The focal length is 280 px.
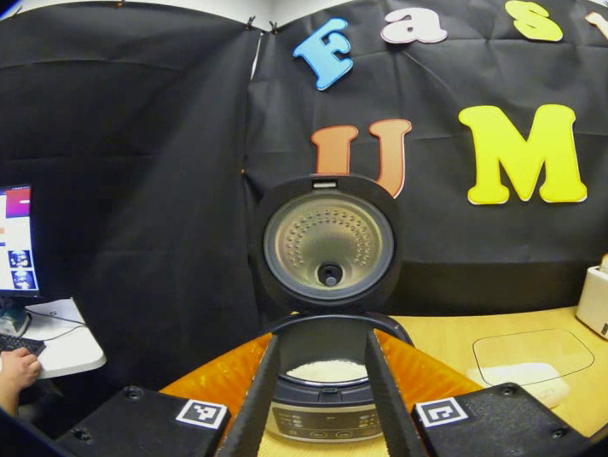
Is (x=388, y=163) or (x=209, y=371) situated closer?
(x=209, y=371)

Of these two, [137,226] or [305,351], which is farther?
[137,226]

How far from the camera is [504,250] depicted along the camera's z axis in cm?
53.9

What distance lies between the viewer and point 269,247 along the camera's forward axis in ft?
1.38

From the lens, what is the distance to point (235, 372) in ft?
0.35

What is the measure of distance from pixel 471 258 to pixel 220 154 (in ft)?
2.94

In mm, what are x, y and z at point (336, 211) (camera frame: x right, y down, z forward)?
(47, -28, 390)

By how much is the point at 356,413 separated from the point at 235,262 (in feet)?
2.64

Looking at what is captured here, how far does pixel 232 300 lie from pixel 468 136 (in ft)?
3.17

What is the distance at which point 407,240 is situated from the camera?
680 millimetres

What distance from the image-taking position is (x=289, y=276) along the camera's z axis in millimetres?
431

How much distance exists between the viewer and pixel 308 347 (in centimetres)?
38.0

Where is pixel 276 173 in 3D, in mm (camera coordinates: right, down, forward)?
(-94, -207, 886)

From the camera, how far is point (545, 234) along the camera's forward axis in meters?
0.47

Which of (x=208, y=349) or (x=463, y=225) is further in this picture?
(x=208, y=349)

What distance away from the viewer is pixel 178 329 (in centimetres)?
83.2

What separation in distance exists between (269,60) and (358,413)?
4.232ft

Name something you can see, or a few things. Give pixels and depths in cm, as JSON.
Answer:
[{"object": "rice cooker", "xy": [325, 416], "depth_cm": 20.9}]
